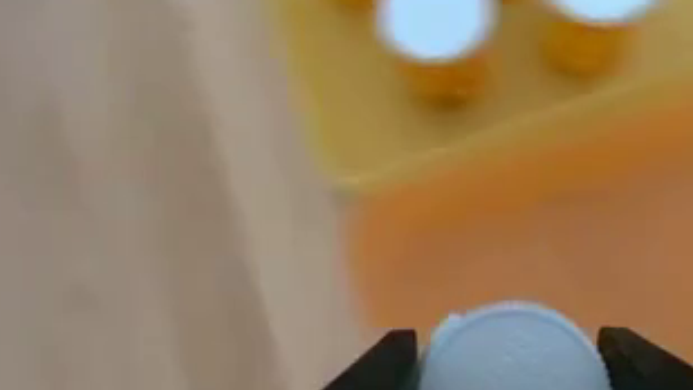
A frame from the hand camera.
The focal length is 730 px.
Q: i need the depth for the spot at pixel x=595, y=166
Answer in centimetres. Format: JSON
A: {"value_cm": 33.0}
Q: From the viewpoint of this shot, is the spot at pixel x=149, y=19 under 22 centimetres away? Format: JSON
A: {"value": false}
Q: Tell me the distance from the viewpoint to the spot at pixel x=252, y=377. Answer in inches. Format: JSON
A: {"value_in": 13.4}
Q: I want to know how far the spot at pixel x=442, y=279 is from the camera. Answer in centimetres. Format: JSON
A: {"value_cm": 33.6}
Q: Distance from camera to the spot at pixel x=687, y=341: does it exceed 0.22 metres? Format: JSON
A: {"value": true}
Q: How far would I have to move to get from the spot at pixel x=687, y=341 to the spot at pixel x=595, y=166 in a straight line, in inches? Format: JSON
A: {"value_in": 3.5}
